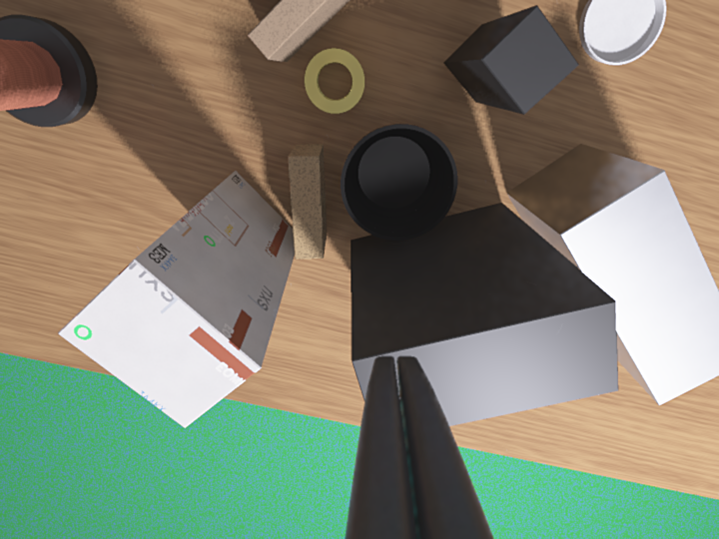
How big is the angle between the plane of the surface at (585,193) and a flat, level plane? approx. 90 deg
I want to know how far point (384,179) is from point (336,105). approx. 8.7 cm
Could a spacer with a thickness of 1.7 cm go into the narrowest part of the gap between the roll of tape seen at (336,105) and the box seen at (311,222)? yes
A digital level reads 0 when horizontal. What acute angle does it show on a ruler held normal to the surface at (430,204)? approx. 18 deg
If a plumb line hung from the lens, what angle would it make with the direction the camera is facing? approx. 24 deg
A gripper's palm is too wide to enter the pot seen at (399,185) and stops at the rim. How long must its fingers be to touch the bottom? approx. 5.1 cm
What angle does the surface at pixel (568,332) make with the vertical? approx. 90 deg
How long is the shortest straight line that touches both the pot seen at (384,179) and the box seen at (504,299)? approx. 0.5 cm
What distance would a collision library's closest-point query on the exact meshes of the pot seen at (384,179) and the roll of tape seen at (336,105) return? approx. 2.8 cm
